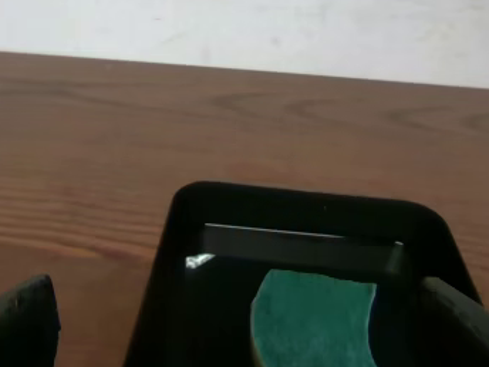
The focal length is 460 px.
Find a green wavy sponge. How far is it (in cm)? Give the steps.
Pixel: (317, 330)
Edge pixels: (250, 332), (368, 332)
Span in pixels = 368 - 250 = 118 px
Physical span: about 6.3 cm
Distance from the camera = focal length * physical span / span in pixels = 460 * 6.3 / 118 = 24.6 cm
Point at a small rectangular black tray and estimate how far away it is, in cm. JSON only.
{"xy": [191, 239], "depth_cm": 32.3}
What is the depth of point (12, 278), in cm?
29.8
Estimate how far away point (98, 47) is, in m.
0.609
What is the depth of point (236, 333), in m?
0.270
